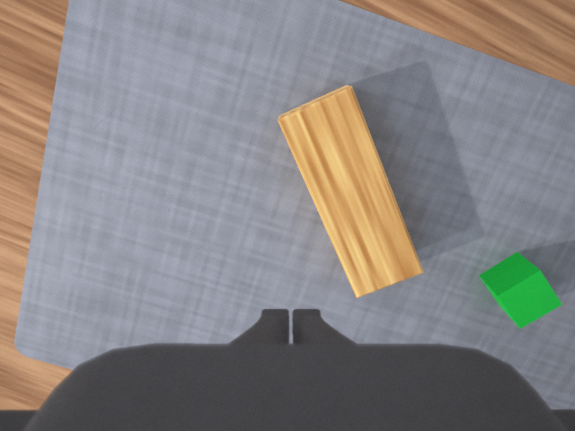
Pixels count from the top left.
For this image, is the point at (262, 268) less than 0.39m away from the camera? Answer yes or no. -> yes
Please report the distance between the lens and the block at (350, 190). Round it. -> about 0.22m
What's the range from the camera to the point at (153, 161)? Round it. -> about 0.25m
